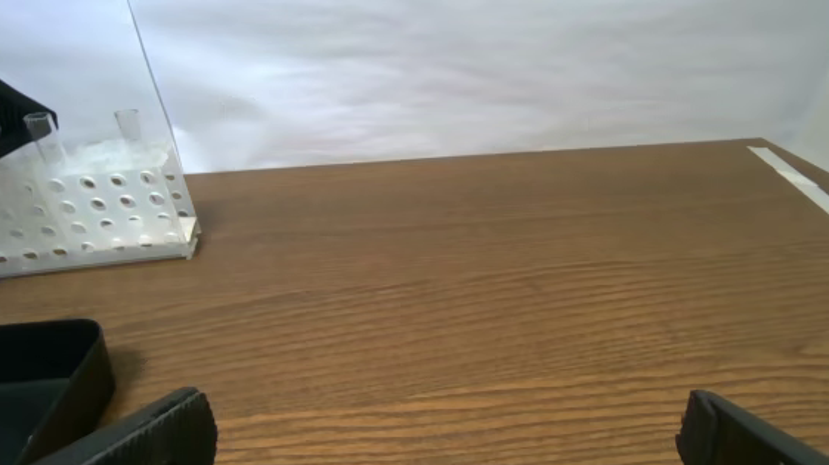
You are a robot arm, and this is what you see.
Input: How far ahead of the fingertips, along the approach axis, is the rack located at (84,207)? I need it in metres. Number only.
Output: 0.267
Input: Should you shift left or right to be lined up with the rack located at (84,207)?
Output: left
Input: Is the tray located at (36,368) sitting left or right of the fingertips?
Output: left
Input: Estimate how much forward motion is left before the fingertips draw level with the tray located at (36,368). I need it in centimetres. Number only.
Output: 13.3
